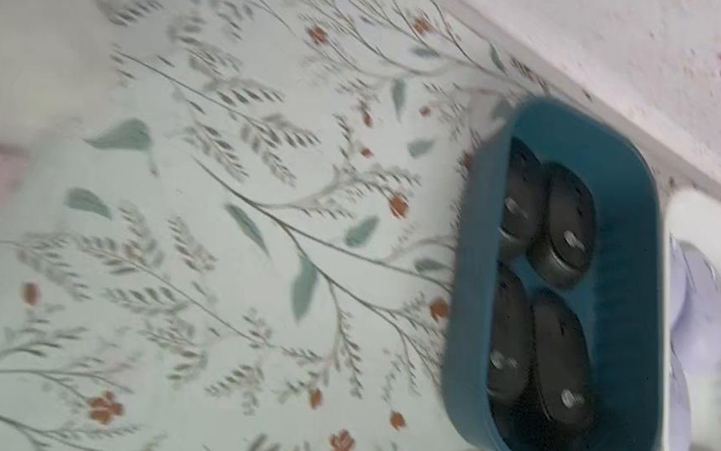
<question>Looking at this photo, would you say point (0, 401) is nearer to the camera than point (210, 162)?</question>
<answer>yes</answer>
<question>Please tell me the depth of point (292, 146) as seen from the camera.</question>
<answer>about 381 mm</answer>
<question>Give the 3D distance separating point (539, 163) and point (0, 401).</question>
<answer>about 359 mm</answer>
